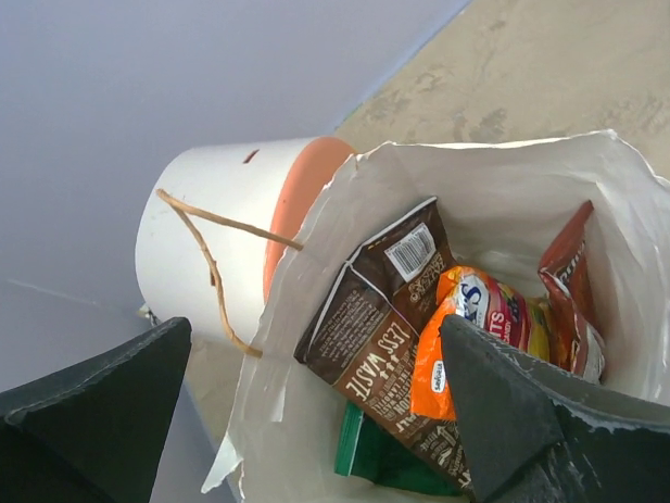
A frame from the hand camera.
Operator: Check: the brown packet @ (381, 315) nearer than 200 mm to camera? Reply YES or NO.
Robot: NO.
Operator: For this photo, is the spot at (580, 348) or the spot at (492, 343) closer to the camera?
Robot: The spot at (492, 343).
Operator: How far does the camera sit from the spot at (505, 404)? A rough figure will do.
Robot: 94 mm.
